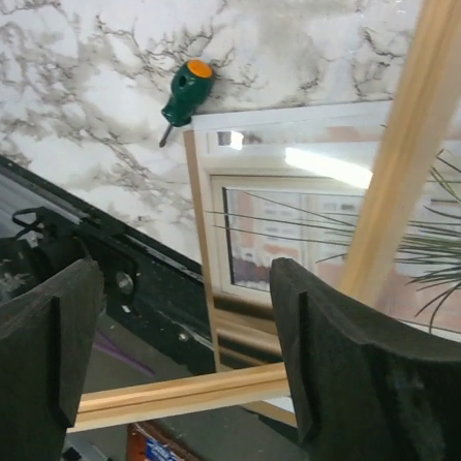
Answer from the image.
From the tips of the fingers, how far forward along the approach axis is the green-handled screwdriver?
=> ~8.6 inches
